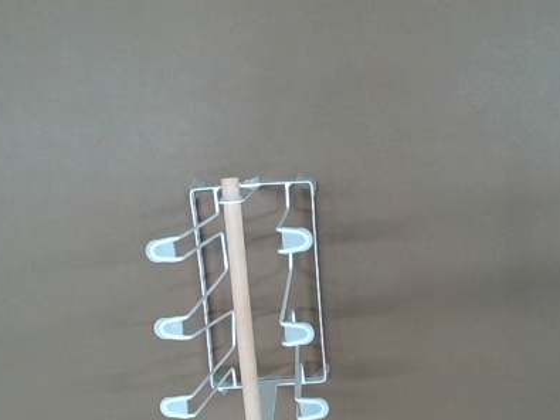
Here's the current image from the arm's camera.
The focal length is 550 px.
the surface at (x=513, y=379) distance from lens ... 60.8 cm
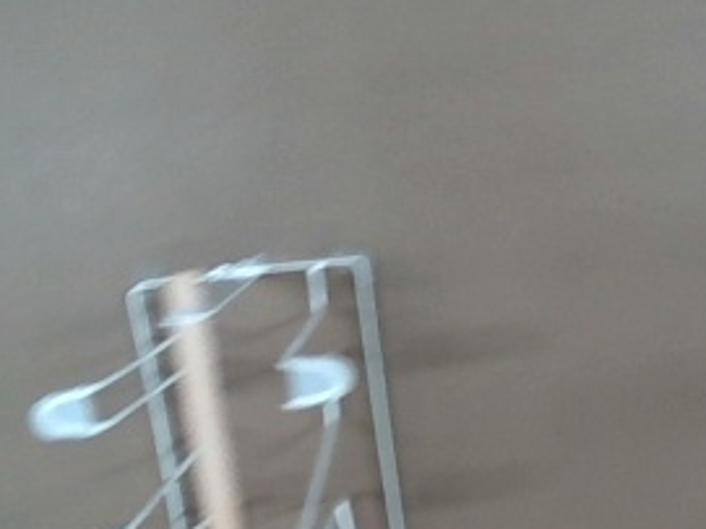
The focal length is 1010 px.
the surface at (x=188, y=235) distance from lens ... 59.7 cm
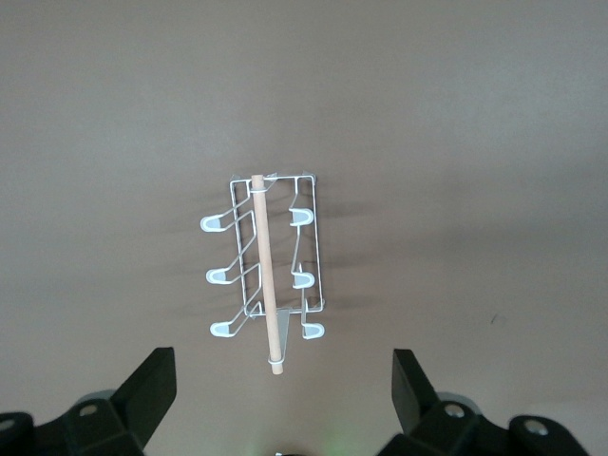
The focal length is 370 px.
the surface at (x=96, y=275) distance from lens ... 62.5 cm
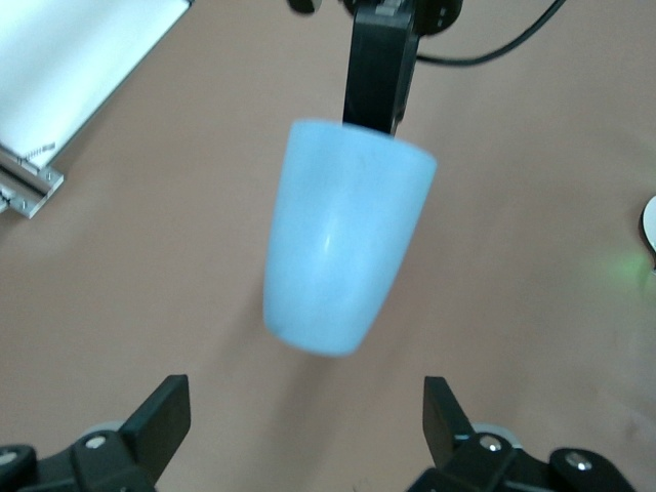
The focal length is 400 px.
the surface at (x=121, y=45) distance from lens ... 69.9 cm
